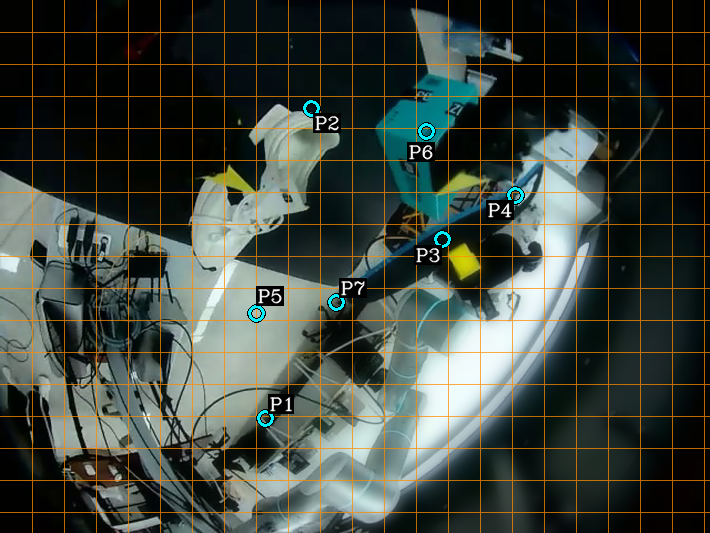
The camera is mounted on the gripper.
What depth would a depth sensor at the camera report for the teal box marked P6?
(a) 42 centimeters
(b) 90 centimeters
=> (a)
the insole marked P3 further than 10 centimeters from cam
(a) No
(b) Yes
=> (b)
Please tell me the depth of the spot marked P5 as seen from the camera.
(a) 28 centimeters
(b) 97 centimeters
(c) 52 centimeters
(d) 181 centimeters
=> (d)
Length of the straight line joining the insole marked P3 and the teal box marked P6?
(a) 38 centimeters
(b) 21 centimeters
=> (a)
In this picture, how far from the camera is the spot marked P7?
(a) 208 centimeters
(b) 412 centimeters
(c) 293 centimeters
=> (c)
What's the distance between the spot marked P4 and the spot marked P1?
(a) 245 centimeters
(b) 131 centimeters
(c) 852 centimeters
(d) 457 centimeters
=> (d)
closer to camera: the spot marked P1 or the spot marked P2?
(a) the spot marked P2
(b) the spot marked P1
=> (a)
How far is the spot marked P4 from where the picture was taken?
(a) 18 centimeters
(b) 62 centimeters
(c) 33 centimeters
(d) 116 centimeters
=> (a)
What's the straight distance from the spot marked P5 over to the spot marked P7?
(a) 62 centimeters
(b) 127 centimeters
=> (b)
